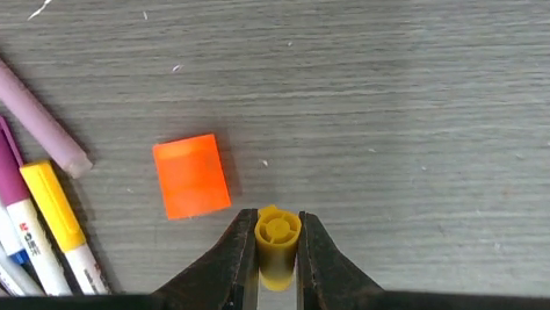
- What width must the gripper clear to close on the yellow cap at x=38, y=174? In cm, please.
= 1.2
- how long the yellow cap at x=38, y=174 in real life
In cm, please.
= 4.0
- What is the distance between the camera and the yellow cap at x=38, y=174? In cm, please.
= 19.0
